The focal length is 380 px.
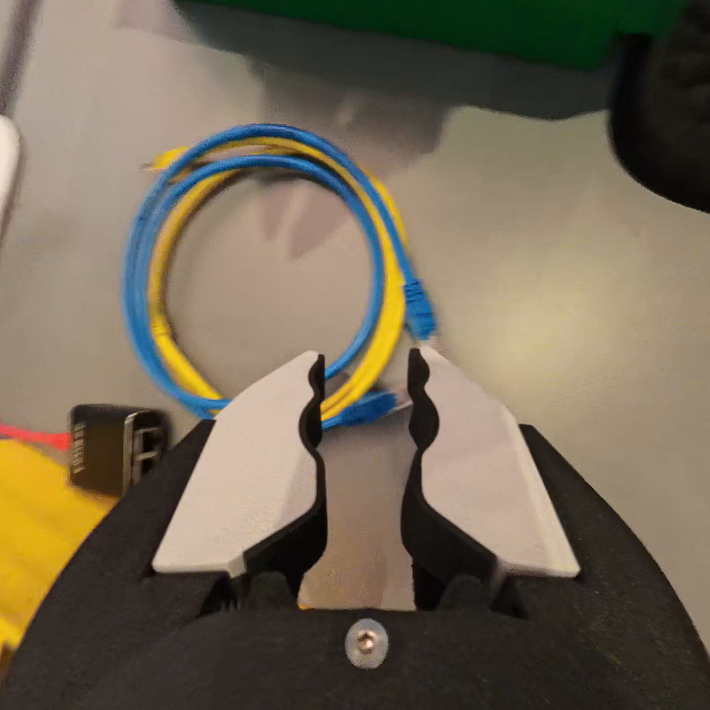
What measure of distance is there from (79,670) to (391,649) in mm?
41

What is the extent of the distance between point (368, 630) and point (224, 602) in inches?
1.05

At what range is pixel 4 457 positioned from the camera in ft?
0.808

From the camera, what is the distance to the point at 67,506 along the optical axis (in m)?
0.220

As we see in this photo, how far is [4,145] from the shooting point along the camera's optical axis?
295 millimetres

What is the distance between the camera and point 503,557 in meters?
0.060

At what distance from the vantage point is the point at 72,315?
27.2 centimetres

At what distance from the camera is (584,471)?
17.0 cm

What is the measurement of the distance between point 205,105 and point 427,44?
0.446ft

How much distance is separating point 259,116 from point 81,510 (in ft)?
0.831

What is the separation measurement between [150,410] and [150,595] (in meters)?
0.194

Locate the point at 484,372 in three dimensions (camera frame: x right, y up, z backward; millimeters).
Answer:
(67, -11, -187)

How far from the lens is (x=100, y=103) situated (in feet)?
0.900

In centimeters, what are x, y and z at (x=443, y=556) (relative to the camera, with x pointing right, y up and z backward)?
(1.7, -3.8, -6.7)

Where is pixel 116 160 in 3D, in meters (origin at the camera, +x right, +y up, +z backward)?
(-0.156, 0.126, -0.267)

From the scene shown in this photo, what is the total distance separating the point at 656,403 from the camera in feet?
0.535

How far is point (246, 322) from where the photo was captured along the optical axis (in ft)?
0.757

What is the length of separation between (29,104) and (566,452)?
0.419 meters
